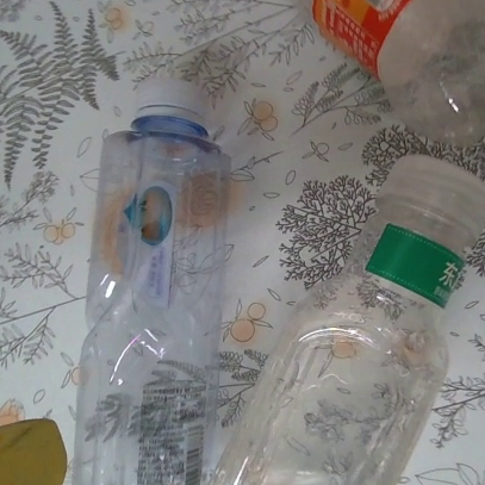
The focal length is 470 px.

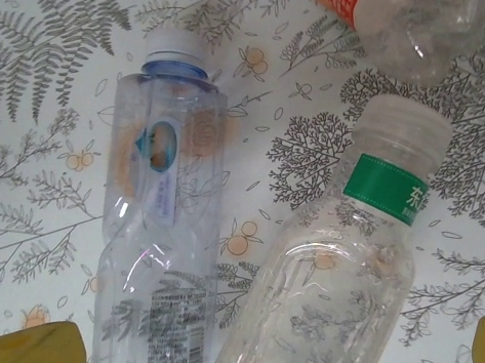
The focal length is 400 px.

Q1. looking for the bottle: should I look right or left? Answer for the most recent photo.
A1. Left.

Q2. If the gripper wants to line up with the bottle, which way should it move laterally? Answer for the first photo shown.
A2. Left.

